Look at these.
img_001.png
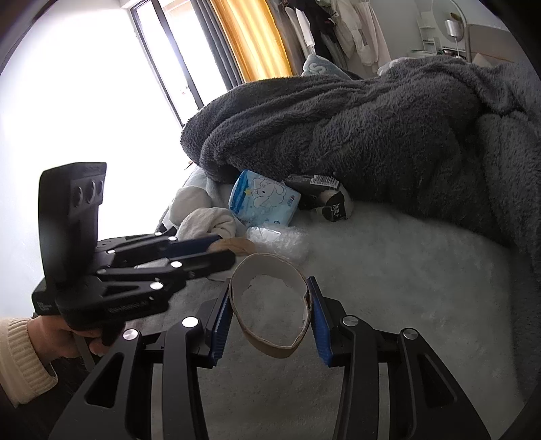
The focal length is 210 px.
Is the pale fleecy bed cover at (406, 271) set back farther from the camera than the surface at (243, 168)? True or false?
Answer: false
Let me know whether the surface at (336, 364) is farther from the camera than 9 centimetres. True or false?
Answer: false
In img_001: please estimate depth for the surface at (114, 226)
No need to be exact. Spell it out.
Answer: one hundred seven centimetres
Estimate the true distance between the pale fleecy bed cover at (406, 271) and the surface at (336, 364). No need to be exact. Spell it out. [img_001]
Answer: thirteen centimetres
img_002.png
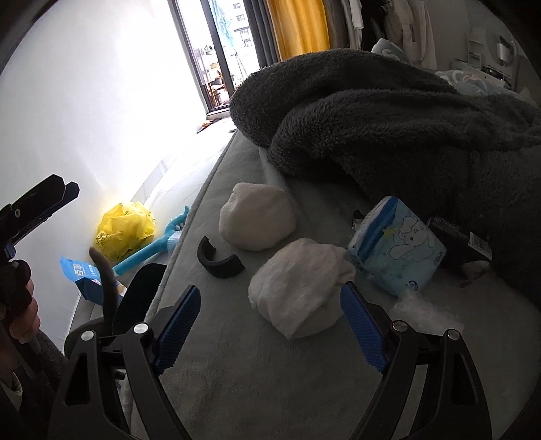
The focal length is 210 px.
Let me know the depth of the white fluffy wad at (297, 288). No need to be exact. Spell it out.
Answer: twelve centimetres
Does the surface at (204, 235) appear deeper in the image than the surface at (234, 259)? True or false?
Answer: true
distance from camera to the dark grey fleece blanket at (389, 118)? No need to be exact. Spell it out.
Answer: fourteen centimetres
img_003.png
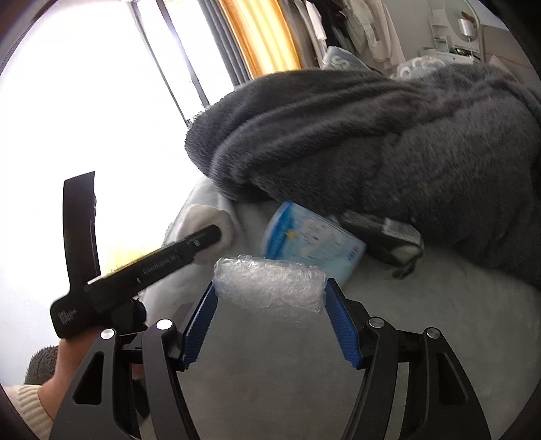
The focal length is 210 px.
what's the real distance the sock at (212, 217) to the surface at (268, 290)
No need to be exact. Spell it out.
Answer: fourteen centimetres
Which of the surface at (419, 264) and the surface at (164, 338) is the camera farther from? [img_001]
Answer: the surface at (419, 264)
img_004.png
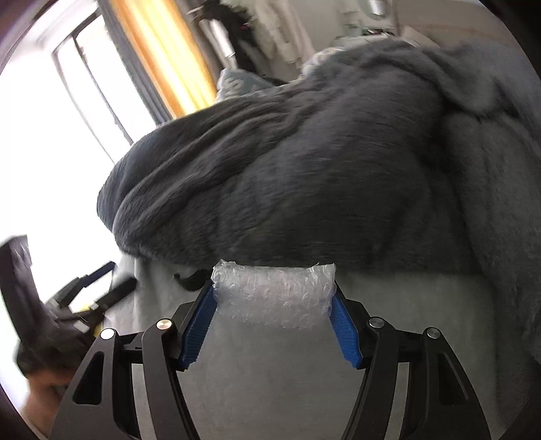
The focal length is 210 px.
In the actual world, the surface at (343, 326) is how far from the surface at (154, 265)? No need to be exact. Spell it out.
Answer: twenty-eight centimetres
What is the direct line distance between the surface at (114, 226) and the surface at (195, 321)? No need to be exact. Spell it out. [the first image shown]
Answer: one hundred forty centimetres
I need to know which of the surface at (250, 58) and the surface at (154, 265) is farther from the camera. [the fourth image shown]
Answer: the surface at (250, 58)
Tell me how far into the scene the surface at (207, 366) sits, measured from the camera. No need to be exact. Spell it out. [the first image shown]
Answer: six centimetres
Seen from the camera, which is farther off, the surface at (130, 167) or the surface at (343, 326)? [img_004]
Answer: the surface at (130, 167)
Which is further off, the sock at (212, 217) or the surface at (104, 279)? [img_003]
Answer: the sock at (212, 217)
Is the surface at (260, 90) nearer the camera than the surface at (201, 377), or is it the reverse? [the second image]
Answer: the surface at (201, 377)
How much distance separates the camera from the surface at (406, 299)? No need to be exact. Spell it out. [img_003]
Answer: thirteen centimetres
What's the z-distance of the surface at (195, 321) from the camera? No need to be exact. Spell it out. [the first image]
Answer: seven centimetres
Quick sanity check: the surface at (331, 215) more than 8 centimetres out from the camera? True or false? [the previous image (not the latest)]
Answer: true
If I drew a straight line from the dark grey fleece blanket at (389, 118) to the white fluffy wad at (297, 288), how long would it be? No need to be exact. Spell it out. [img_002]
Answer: fifteen centimetres
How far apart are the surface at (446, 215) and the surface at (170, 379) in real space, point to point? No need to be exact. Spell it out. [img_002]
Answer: twenty-six centimetres
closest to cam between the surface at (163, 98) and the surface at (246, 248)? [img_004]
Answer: the surface at (246, 248)
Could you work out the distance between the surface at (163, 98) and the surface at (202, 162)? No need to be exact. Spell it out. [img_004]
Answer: one hundred seventy-nine centimetres
